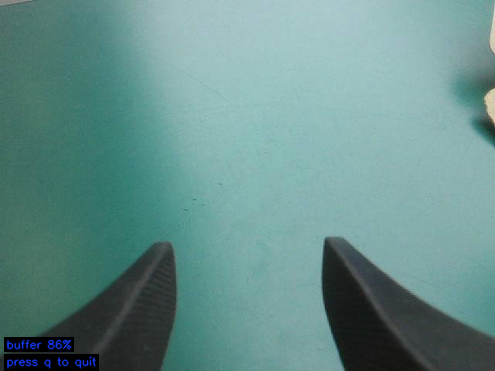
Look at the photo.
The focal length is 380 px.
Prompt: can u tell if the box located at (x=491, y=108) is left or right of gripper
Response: That's right.

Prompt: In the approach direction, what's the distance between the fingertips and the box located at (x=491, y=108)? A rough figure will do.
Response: Close to 258 mm.

